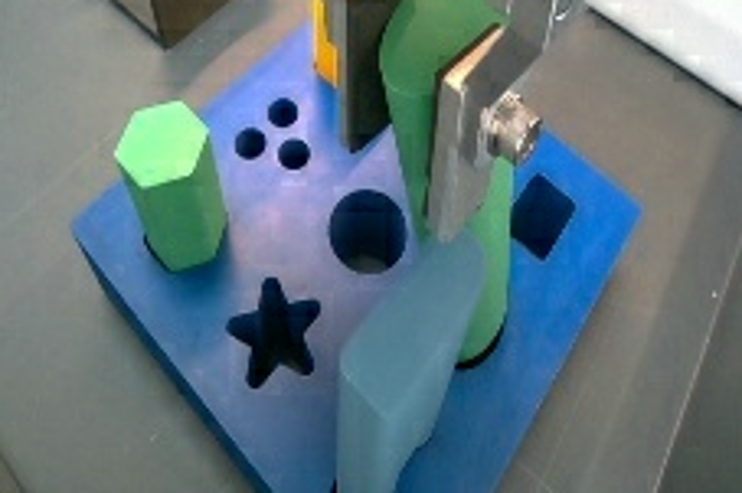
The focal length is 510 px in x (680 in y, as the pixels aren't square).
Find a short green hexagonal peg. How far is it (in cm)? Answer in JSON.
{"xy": [171, 187], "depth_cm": 22.4}
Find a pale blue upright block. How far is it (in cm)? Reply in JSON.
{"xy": [397, 403], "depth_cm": 15.0}
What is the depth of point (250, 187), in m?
0.283
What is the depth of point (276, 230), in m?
0.273
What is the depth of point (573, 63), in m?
0.428
